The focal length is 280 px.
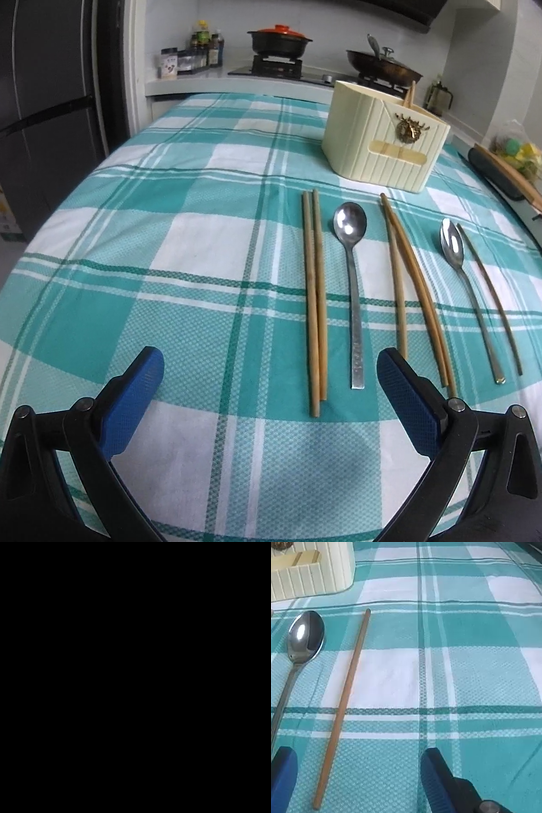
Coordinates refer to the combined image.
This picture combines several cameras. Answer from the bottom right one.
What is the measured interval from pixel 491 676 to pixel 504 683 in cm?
1.4

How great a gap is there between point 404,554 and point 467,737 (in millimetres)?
403

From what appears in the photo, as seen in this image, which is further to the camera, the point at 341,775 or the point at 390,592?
the point at 390,592

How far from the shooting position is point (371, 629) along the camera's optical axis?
293mm

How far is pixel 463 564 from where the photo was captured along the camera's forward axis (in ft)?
1.42

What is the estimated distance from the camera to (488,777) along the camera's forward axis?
0.537 feet

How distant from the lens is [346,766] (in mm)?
171

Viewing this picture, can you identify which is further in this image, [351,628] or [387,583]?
[387,583]

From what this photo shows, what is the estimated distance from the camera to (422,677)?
234 millimetres

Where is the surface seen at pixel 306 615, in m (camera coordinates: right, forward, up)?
(-0.101, 0.271, 0.064)

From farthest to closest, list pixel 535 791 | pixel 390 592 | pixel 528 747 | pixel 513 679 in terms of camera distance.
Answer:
pixel 390 592
pixel 513 679
pixel 528 747
pixel 535 791

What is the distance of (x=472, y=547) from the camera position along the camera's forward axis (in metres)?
0.52

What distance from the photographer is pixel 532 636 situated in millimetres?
277

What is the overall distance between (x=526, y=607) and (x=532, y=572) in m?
0.14

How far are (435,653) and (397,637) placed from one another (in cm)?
4.5

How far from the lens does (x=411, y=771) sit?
169 mm

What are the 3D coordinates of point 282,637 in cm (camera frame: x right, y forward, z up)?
(-13.6, 29.0, 4.5)
